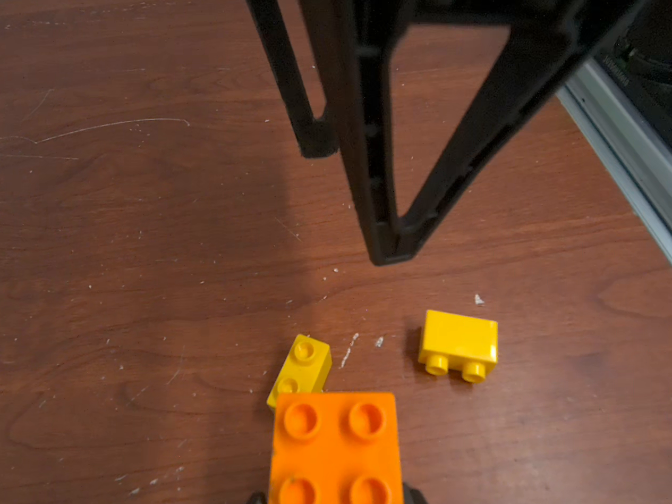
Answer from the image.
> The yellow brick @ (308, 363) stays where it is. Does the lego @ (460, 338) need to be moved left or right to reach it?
Left.
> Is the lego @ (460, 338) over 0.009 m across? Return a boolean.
True
